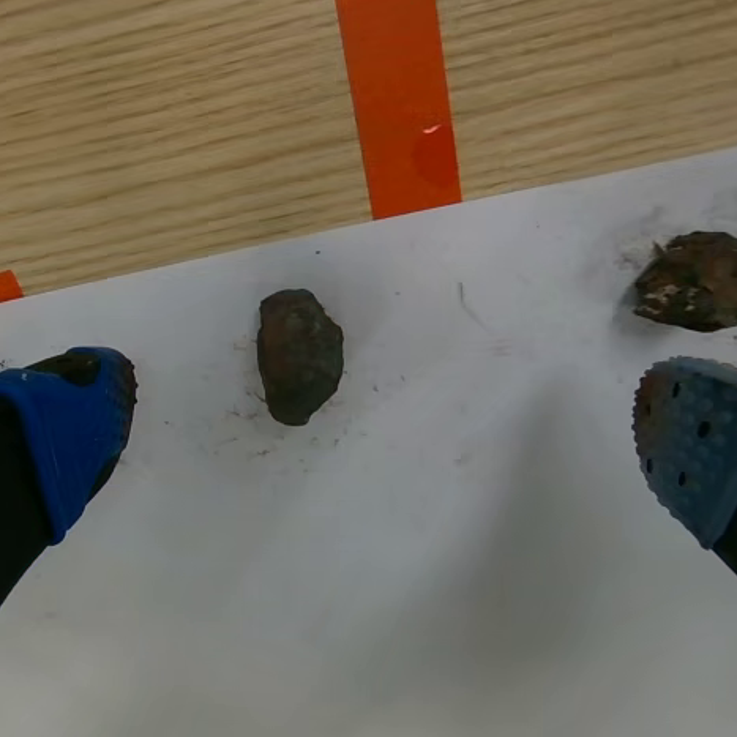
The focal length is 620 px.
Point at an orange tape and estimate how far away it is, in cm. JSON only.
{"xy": [396, 90], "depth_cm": 13.0}
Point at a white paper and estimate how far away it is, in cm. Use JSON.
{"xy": [436, 613], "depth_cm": 17.6}
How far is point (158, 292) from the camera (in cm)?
14.2
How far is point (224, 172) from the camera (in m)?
0.134
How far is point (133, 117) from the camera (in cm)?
13.0
